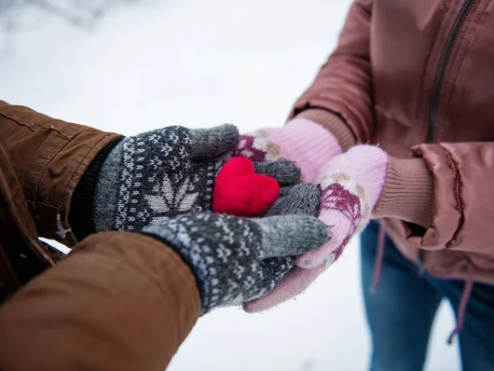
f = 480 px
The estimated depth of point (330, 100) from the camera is 592 mm.
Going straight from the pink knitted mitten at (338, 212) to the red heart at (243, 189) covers 91 mm.
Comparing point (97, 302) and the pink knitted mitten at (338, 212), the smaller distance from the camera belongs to point (97, 302).
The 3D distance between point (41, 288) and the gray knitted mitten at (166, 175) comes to 191 mm.
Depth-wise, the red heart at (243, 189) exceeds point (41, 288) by 155 mm.
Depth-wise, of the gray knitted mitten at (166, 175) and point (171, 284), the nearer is point (171, 284).
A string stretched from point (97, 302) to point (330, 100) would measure 394 mm.
